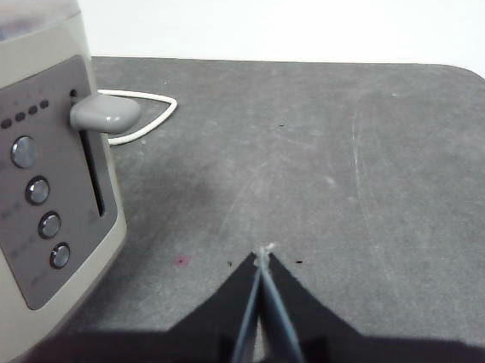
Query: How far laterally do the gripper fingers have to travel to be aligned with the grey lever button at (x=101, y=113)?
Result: left 8.2 cm
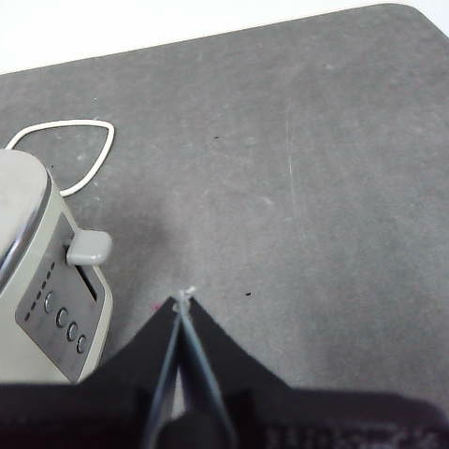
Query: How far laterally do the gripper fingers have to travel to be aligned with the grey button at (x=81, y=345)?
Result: left 8.0 cm
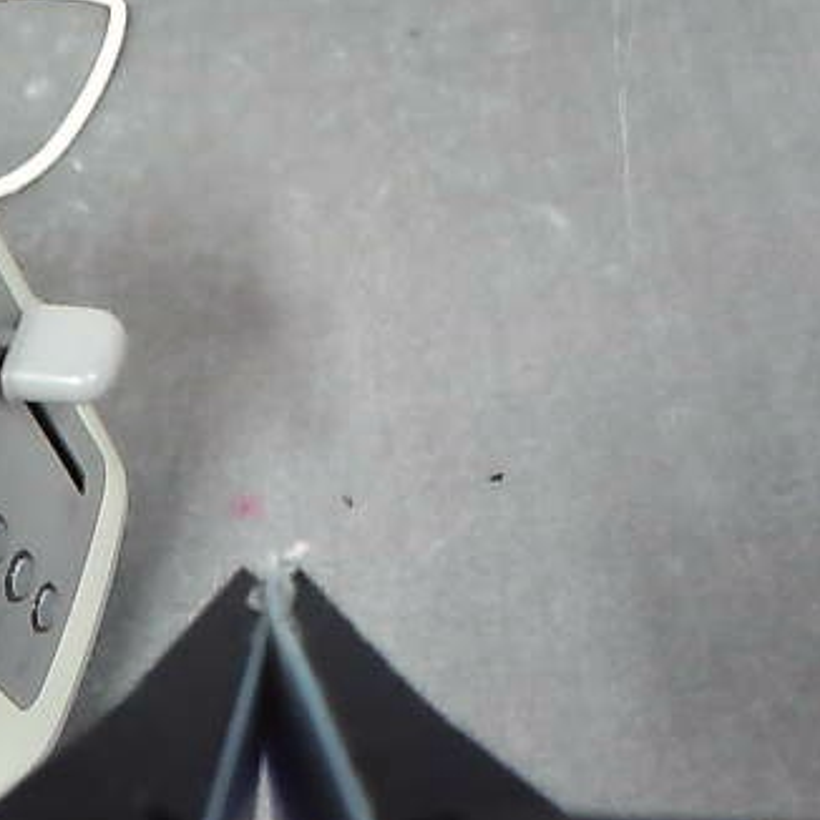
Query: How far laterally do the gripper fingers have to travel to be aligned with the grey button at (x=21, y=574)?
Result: left 7.1 cm
